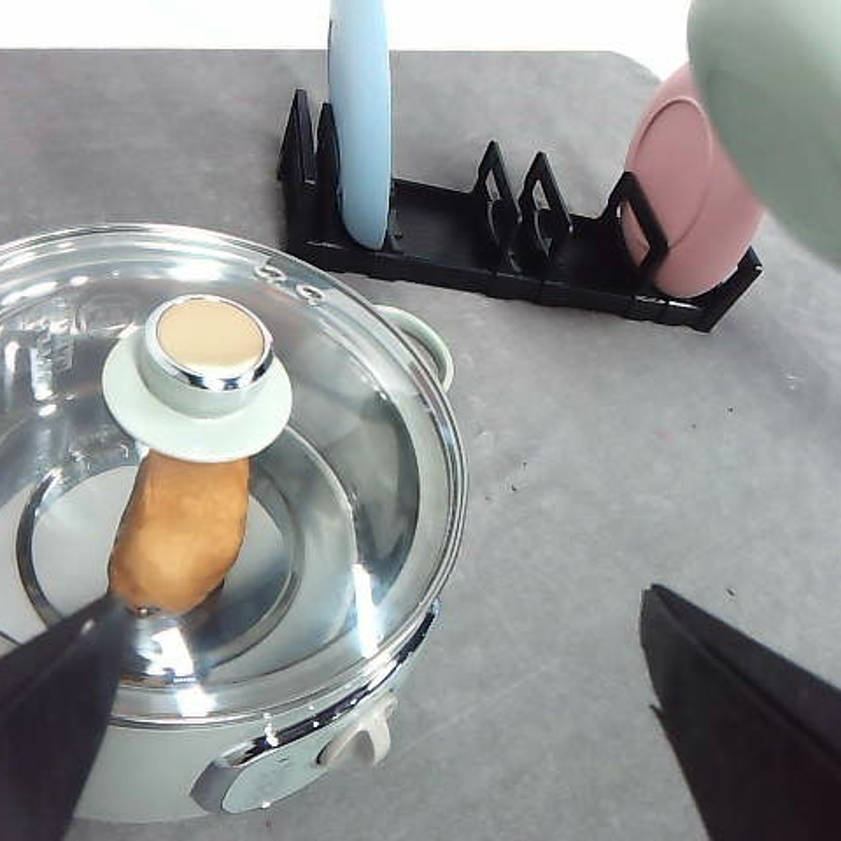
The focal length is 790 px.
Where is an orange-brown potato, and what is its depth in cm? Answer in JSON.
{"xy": [181, 535], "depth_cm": 34.0}
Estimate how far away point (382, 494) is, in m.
0.417
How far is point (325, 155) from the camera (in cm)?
62.3
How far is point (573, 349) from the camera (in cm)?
68.0
